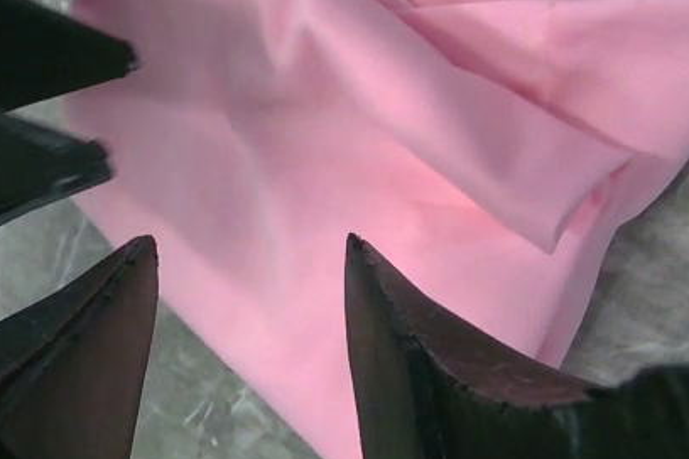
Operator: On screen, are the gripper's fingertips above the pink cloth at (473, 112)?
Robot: no
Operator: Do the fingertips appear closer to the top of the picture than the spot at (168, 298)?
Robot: yes
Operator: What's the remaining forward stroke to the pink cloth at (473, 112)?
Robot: 46 mm
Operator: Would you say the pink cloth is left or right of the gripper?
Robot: right
